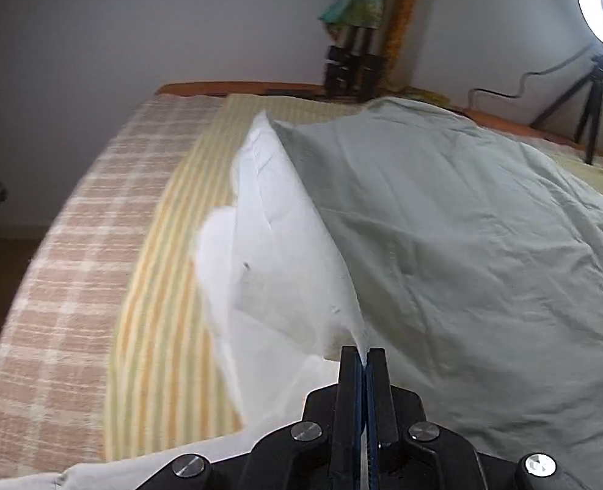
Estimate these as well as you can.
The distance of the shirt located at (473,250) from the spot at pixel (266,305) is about 18.0 cm.
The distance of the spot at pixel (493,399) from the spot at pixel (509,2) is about 56.0 cm.
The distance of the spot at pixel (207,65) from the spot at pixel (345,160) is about 31.3 cm.
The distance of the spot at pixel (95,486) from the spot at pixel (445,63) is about 64.0 cm.
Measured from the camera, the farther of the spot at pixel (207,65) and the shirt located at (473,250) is the spot at pixel (207,65).
